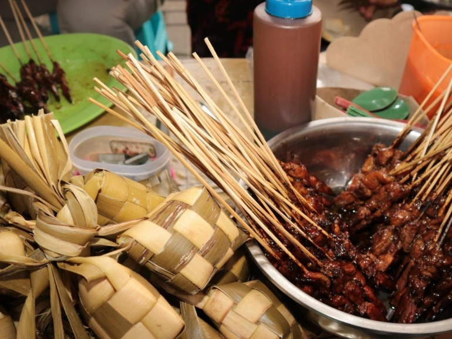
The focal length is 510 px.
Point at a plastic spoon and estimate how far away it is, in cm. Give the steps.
Location: (376, 98)
Edge pixels: (353, 103), (397, 94)
Size in pixels = √((397 - 353)² + (103 - 94)²) = 45 px
Real size ≈ 4.7 cm
Depth = focal length × real size / size in pixels = 510 × 4.7 / 45 = 53.3 cm
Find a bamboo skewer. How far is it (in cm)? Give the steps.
Location: (195, 143)
Edge pixels: (121, 67), (318, 263)
Size in pixels = √((318 - 121)² + (263 - 67)²) = 278 px
Real size ≈ 20.9 cm
Depth = focal length × real size / size in pixels = 510 × 20.9 / 278 = 38.3 cm
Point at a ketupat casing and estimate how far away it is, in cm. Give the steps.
Location: (184, 239)
Edge pixels: (128, 253), (238, 227)
Size in pixels = √((238 - 128)² + (253 - 227)²) = 113 px
Real size ≈ 8.2 cm
Depth = focal length × real size / size in pixels = 510 × 8.2 / 113 = 37.0 cm
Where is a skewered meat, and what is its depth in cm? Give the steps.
Location: (34, 78)
Edge pixels: (25, 63), (46, 101)
Size in pixels = √((46 - 25)² + (101 - 63)²) = 43 px
Real size ≈ 5.4 cm
Depth = focal length × real size / size in pixels = 510 × 5.4 / 43 = 64.0 cm
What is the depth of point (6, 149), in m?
0.359
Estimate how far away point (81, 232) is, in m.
0.353
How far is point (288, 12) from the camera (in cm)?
44.4
